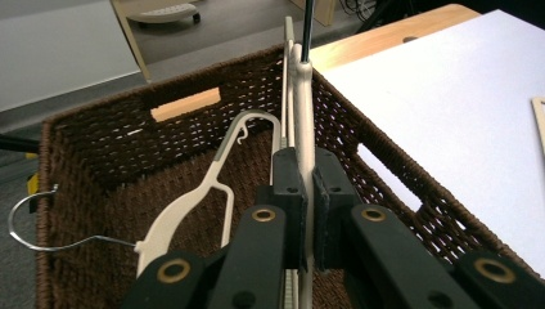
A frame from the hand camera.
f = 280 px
**Question:** Where along the depth axis is the surface at (95, 166), counting from the camera?
**Answer:** 30.5 cm

**Question:** Estimate the distance that separates the surface at (274, 122) and the surface at (259, 245).
**Answer:** 33.0 cm

**Question:** The surface at (12, 201) — depth?
**Answer:** 102.5 cm

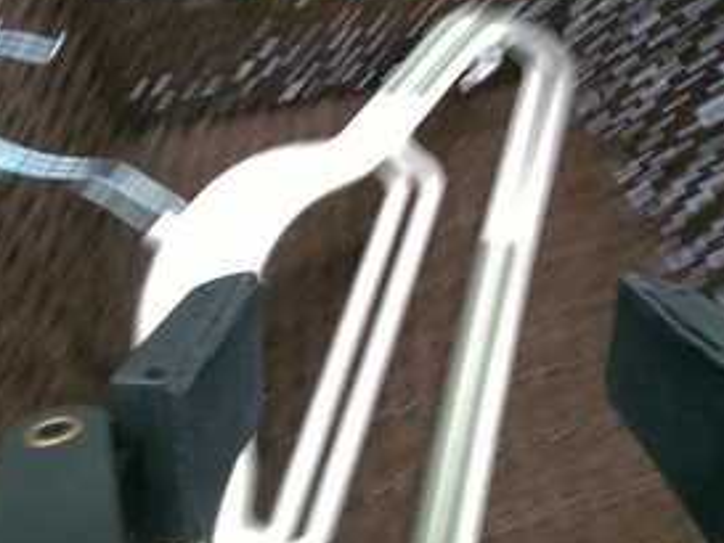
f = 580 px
**Question:** Where along the depth axis is the surface at (468, 11), counting from the camera?
**Answer:** 29.1 cm

**Question:** Estimate the distance that separates the surface at (468, 11) and the surface at (99, 213).
**Answer:** 20.5 cm

**Question:** The surface at (552, 22) — depth?
**Answer:** 31.3 cm

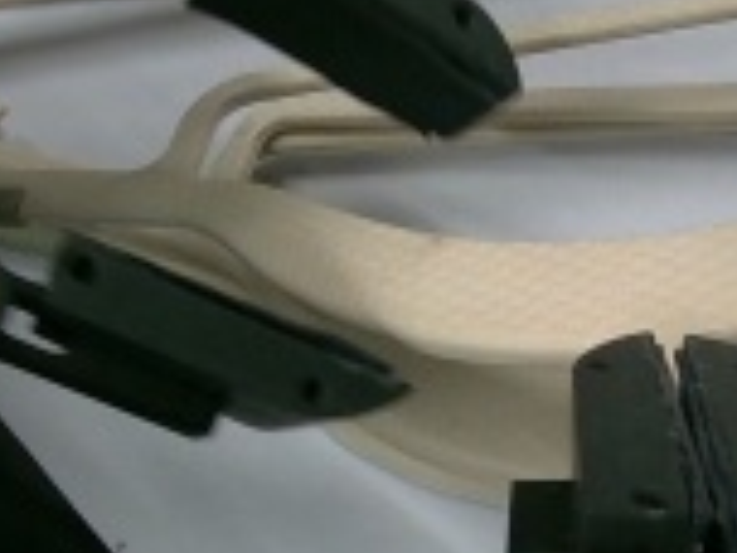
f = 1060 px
**Question:** Where along the depth axis is the surface at (409, 463), counting from the camera?
**Answer:** 15.7 cm

**Question:** Estimate the distance that separates the surface at (167, 545) and the surface at (555, 303).
**Answer:** 9.1 cm

**Question:** The surface at (710, 21) — depth?
**Answer:** 18.1 cm

